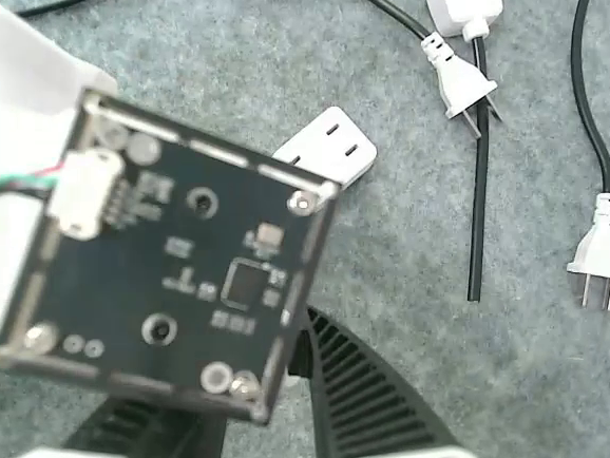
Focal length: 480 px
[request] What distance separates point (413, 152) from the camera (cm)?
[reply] 22.8
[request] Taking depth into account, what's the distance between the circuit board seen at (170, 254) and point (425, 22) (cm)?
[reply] 21.0
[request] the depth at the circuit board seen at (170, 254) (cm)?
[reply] 8.1
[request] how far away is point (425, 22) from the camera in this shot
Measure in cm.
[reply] 24.1
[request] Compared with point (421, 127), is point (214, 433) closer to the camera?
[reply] yes
